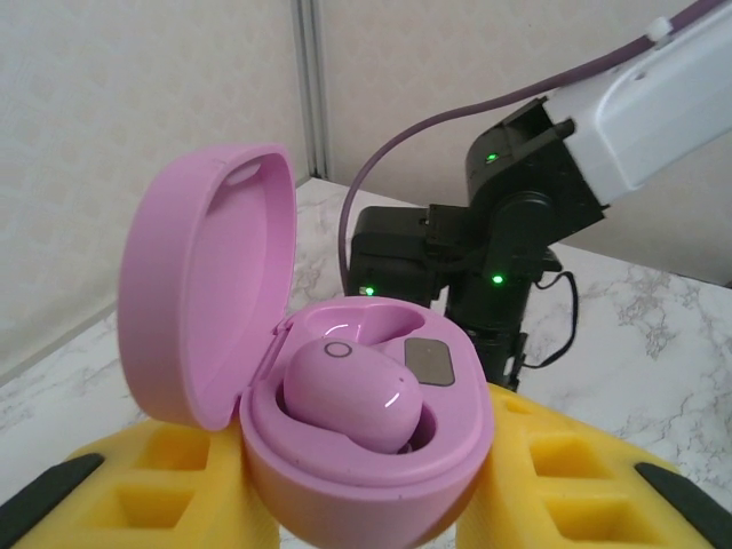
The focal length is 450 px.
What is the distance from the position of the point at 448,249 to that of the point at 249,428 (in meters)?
0.230

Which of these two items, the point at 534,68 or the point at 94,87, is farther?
the point at 534,68

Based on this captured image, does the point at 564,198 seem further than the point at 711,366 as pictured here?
No

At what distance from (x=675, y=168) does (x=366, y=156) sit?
0.498 metres

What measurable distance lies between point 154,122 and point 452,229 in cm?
47.5

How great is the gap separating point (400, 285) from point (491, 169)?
9.4cm

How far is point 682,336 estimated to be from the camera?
0.518 m

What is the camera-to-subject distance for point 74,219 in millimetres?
532

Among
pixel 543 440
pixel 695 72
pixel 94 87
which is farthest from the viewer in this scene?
pixel 94 87

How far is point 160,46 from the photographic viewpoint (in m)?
0.556

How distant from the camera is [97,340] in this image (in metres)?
0.534

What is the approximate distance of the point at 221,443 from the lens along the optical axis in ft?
0.213

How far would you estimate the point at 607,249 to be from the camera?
710mm

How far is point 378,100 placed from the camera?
2.565 ft

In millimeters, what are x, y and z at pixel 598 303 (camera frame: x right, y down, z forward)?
(300, 38, 566)

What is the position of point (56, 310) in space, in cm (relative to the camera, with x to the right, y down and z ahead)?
(-38.3, 4.6, 55.0)

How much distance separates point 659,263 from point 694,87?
56.6 centimetres

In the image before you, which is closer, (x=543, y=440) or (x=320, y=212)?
(x=543, y=440)

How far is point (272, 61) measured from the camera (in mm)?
733

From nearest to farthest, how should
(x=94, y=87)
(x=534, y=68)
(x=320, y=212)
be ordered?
1. (x=94, y=87)
2. (x=534, y=68)
3. (x=320, y=212)

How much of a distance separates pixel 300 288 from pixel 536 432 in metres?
0.547

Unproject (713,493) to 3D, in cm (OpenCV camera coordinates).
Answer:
(29.6, 18.6, 37.5)

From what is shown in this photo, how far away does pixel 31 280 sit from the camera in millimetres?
511
